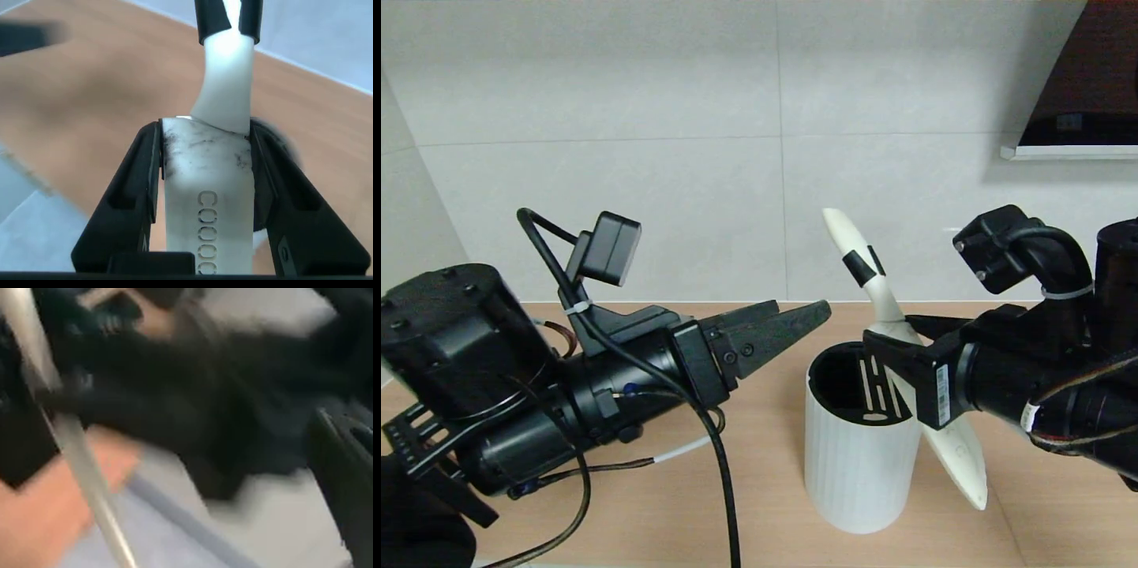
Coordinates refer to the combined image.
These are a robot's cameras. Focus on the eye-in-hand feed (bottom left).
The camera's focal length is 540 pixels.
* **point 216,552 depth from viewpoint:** 230.6 centimetres.
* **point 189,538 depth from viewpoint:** 231.6 centimetres.
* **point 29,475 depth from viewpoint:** 73.9 centimetres.
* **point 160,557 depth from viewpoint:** 212.7 centimetres.
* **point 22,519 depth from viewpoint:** 65.4 centimetres.
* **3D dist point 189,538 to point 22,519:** 171.3 centimetres.
